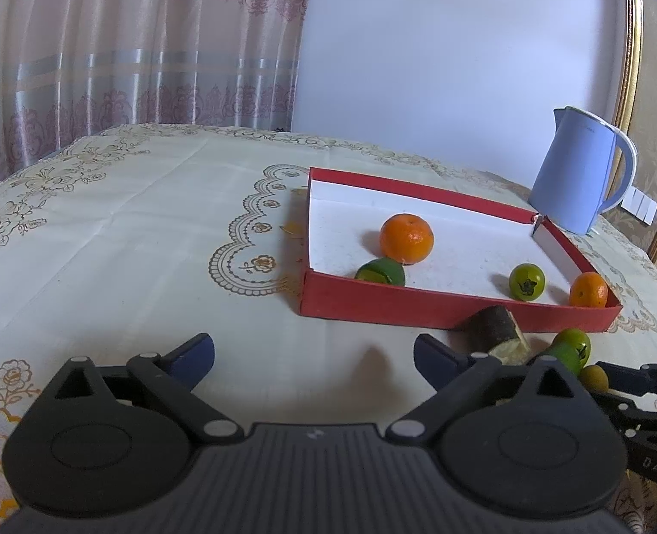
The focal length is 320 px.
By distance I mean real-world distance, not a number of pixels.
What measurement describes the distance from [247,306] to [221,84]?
37.37 inches

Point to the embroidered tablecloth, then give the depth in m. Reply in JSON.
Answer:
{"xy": [131, 227], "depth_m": 0.235}

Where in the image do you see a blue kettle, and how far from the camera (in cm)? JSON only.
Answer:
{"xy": [581, 171], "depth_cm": 43.0}

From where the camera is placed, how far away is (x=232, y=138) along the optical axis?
503 mm

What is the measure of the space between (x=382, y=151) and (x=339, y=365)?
0.517 metres

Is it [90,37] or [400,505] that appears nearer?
[400,505]

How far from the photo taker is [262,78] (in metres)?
1.057

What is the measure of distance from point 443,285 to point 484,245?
0.384 ft

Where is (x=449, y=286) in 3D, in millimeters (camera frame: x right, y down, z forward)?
(97, 16, 244)

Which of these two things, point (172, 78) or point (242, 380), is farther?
point (172, 78)

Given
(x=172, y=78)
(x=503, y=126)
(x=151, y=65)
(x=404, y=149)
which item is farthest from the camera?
(x=404, y=149)

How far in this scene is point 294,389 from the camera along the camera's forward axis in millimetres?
148

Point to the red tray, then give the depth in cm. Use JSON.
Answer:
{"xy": [409, 307], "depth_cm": 18.5}

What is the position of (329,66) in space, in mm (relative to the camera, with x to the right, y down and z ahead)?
(11, -787, 1081)

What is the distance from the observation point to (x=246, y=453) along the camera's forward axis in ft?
0.172

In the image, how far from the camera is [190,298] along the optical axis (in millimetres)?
185

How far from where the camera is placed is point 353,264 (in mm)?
244

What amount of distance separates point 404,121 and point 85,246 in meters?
1.140

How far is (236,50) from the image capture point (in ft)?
2.850

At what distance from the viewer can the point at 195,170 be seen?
36.2 centimetres
